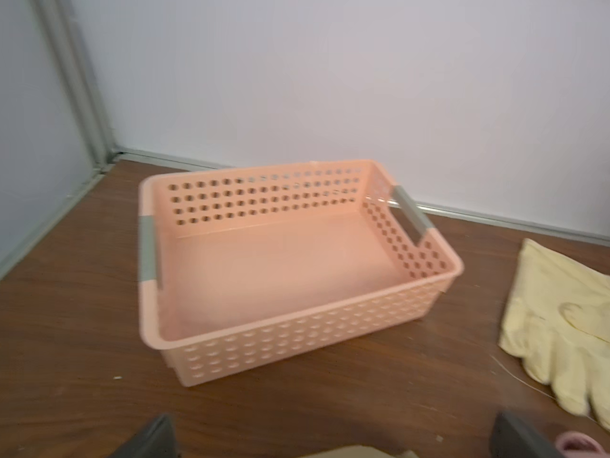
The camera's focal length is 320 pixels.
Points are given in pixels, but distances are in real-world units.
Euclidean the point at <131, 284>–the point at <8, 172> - 20.7 centimeters.
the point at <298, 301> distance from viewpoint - 36.6 centimeters.
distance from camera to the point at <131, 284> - 36.6 centimeters.
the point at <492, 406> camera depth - 30.2 centimeters.
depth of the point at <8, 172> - 41.2 centimeters.
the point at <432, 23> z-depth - 39.3 centimeters.
